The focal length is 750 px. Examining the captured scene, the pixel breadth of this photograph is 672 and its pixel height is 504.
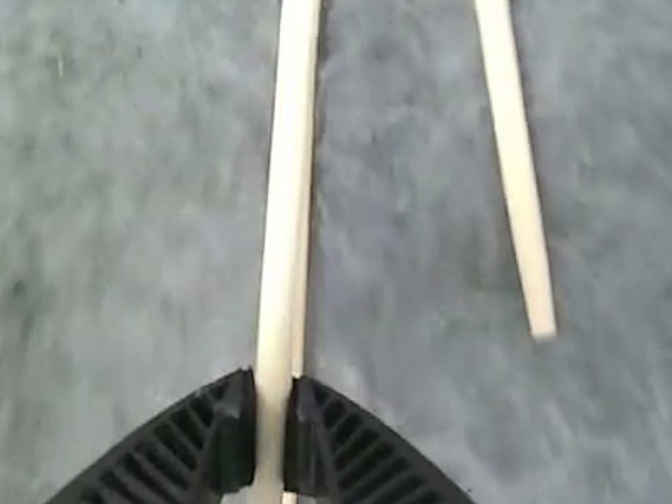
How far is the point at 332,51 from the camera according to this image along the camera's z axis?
150mm

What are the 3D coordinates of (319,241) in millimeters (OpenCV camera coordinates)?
(-3, -2, 151)

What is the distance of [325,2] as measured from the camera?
150 mm

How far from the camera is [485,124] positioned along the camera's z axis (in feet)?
0.481

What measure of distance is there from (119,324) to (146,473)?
63mm

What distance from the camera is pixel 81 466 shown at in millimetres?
160

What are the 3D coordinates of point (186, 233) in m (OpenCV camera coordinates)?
(-0.031, -0.004, 0.156)

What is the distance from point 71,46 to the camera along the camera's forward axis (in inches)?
6.27

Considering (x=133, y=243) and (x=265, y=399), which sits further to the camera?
(x=133, y=243)

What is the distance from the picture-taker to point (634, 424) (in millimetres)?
145

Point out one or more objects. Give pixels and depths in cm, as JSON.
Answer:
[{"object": "wooden chopstick", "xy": [282, 196], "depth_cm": 15.0}]

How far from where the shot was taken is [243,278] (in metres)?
0.154

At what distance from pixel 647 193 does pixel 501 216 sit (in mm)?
27

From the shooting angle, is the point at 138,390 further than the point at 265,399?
Yes

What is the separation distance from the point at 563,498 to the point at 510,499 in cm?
1.0

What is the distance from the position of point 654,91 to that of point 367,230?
5.9cm

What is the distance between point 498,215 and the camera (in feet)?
0.482
